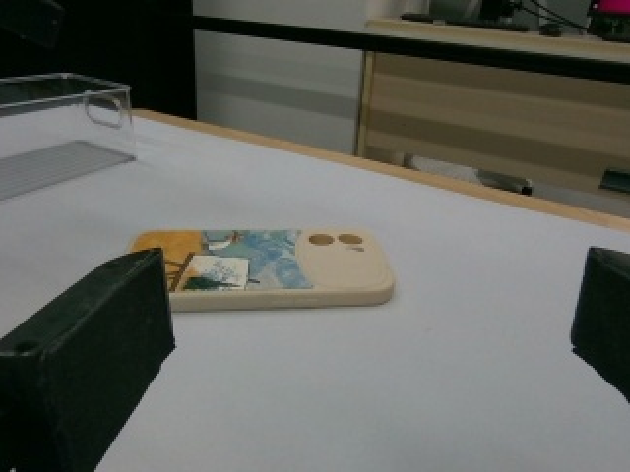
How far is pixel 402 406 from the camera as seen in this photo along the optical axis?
19.2 cm

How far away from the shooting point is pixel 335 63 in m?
1.49

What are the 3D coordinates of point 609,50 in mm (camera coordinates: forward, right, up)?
(1097, 785, 497)

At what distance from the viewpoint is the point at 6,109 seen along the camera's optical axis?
331mm

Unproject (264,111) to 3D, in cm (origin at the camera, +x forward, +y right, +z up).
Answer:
(169.3, -19.6, 49.3)

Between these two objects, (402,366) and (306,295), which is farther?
(306,295)

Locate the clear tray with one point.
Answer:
(18, 138)

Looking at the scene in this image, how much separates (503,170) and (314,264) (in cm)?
132.0

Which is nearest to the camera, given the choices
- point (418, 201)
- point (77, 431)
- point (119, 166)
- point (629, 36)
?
point (77, 431)

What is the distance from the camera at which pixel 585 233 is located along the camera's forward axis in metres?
0.36

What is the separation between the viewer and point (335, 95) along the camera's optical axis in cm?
153.6

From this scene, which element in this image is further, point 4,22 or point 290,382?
point 4,22

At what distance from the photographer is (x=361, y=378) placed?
0.20 metres

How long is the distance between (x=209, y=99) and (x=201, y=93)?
0.04 metres

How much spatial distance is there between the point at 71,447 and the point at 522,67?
112.1cm

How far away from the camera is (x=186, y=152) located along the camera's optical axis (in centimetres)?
48.8

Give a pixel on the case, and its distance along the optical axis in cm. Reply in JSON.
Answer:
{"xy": [262, 268], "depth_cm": 26.3}

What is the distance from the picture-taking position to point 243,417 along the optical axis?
0.18m

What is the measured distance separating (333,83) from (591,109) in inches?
32.41
